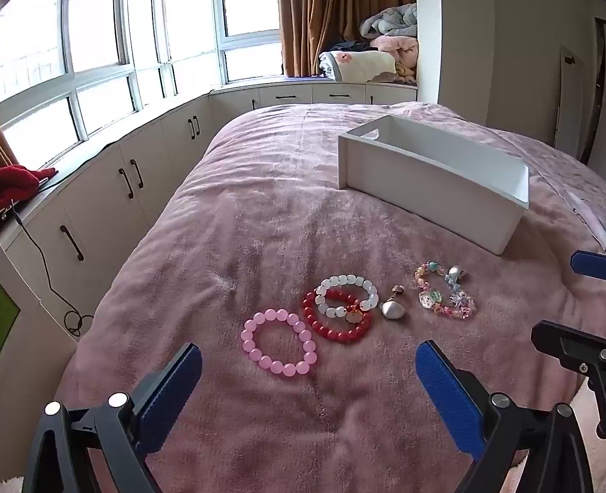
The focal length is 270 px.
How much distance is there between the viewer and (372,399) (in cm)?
19.0

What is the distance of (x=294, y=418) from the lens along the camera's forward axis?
0.184 m

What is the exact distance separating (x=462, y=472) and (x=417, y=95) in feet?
6.526

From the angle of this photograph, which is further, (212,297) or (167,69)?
(167,69)

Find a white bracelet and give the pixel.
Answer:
(347, 280)

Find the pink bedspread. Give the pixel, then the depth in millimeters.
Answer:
[286, 214], 382 millimeters

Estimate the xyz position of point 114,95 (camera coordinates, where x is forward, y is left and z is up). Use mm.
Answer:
(1323, 1343, 1121)

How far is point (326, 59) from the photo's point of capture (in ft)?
4.904

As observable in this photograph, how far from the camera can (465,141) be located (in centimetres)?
38.4

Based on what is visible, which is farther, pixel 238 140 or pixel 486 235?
pixel 238 140

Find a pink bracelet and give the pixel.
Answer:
(270, 317)

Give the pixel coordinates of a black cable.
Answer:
(43, 266)

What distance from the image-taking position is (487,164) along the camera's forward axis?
375mm

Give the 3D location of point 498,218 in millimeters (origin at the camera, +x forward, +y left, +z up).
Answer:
(278, -252, 42)

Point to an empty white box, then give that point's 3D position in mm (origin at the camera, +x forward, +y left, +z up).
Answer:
(434, 196), at (338, -184, 73)

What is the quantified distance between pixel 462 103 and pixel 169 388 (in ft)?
5.931

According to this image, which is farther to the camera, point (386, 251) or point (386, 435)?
point (386, 251)

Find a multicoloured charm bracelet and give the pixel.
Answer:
(428,270)

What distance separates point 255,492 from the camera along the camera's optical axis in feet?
0.438

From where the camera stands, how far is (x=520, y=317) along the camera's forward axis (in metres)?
0.226

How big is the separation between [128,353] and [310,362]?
186 millimetres

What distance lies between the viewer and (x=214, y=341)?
235 mm

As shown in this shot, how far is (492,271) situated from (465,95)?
1517 millimetres
